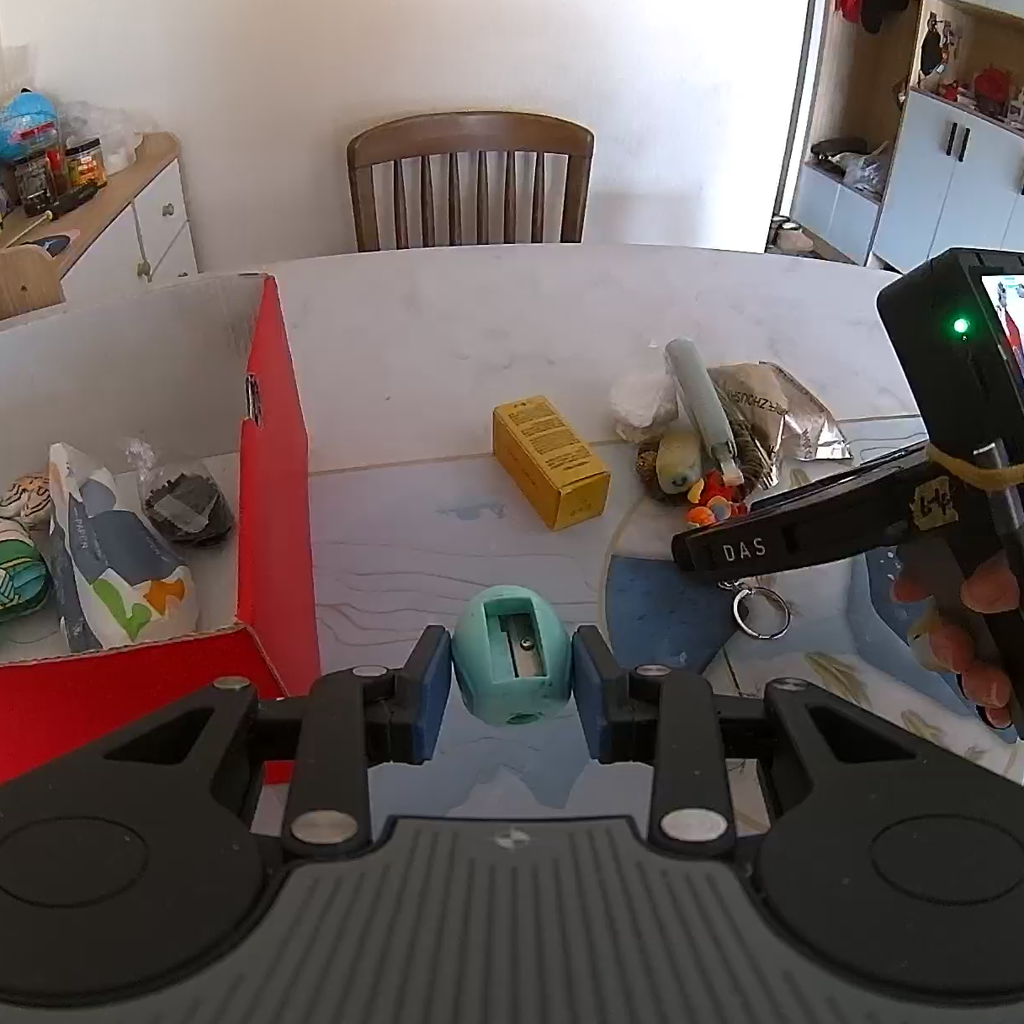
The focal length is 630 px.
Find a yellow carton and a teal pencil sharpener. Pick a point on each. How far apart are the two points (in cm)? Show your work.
Yellow carton: at (565, 482), depth ≈ 29.8 cm
Teal pencil sharpener: at (509, 642), depth ≈ 14.5 cm
Difference across the image ≈ 4.8 cm
Depth difference = 29.8 − 14.5 = 15.3 cm
Straight-line distance = √(difference across the image² + depth difference²) = √(4.8² + 15.3²) = 16.0 cm
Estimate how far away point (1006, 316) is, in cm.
13.1
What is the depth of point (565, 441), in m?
0.319
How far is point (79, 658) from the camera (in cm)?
13.1
